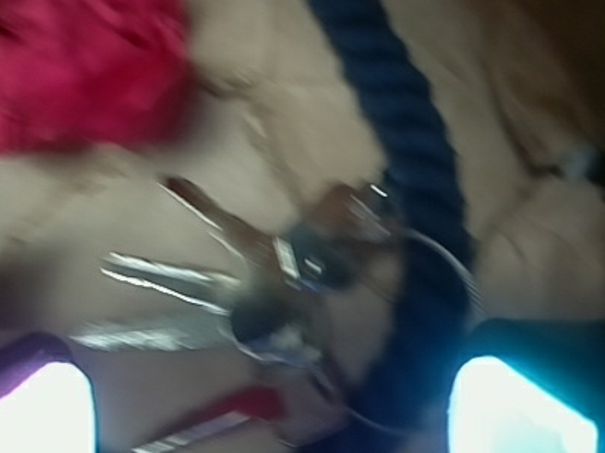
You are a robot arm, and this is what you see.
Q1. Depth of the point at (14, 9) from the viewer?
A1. 9.1 cm

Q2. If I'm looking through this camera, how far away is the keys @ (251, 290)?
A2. 13.1 cm

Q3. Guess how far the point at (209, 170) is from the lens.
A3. 13.1 cm

